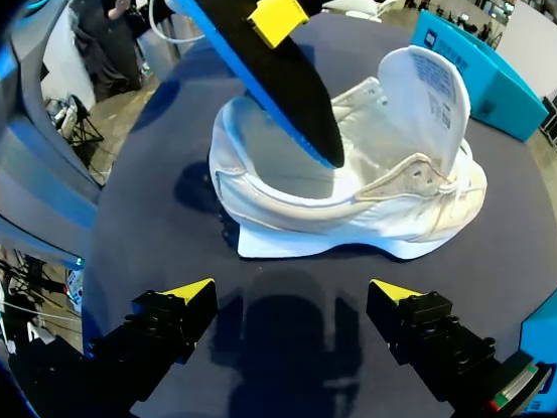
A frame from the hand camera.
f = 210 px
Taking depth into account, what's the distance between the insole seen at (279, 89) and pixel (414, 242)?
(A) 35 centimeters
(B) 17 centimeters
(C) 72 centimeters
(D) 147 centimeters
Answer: (B)
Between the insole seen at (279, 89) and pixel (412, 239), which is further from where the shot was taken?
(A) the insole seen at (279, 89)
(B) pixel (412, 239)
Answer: (B)
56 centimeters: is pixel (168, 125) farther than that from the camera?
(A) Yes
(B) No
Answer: (B)
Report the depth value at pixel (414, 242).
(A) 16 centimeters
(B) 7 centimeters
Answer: (A)
